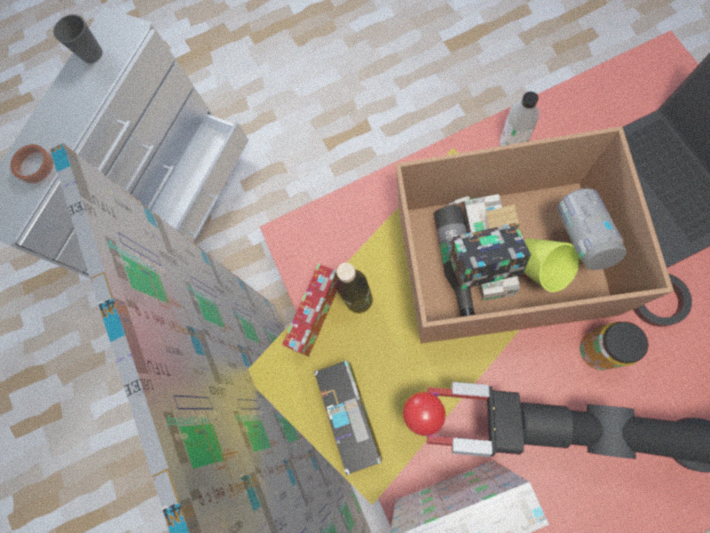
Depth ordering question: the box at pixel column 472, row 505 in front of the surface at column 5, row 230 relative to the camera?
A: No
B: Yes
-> B
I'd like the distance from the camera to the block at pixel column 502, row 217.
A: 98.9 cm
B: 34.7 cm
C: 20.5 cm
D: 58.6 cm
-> A
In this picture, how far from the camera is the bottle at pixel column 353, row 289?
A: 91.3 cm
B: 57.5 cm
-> A
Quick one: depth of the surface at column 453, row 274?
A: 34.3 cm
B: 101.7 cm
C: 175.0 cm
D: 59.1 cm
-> B
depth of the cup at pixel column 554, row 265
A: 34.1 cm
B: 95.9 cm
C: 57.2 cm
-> B
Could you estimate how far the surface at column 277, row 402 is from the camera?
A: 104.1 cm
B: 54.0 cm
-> A
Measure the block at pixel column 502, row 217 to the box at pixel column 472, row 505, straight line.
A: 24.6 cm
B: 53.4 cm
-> B
